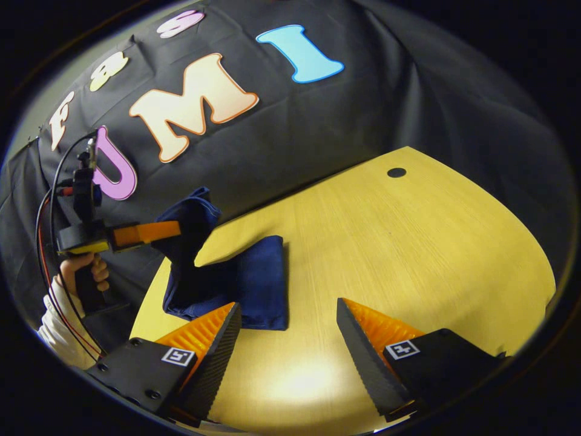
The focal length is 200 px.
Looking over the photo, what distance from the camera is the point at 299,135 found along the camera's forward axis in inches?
20.82

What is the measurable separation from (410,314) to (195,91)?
30.55 inches

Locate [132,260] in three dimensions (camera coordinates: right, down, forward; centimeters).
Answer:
(-84.7, 25.3, 76.3)

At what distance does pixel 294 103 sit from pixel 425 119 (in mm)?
494

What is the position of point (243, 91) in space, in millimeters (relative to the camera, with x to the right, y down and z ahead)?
(-129, -409, 432)

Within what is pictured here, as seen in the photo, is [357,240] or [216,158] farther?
[216,158]

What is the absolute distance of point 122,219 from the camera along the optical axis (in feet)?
2.036

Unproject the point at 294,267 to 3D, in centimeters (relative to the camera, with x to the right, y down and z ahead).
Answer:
(0.9, 12.1, 40.5)

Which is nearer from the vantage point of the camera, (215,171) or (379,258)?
(379,258)

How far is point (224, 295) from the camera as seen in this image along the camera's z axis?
384 mm

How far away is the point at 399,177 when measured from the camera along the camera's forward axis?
48.3 centimetres

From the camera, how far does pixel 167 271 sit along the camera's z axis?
684 millimetres

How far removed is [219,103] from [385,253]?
1.983ft

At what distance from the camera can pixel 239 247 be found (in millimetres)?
577

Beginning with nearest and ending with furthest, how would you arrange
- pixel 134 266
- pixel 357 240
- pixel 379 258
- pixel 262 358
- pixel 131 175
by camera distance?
pixel 262 358 → pixel 379 258 → pixel 357 240 → pixel 131 175 → pixel 134 266

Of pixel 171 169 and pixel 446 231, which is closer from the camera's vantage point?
pixel 446 231

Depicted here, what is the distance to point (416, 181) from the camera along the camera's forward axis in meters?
0.440

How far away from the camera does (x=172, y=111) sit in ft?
1.430

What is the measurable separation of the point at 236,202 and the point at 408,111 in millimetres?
723

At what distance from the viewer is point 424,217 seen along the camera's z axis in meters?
0.340

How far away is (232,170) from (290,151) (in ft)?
0.638

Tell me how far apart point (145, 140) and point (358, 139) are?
0.707 meters

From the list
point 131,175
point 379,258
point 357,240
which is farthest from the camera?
point 131,175
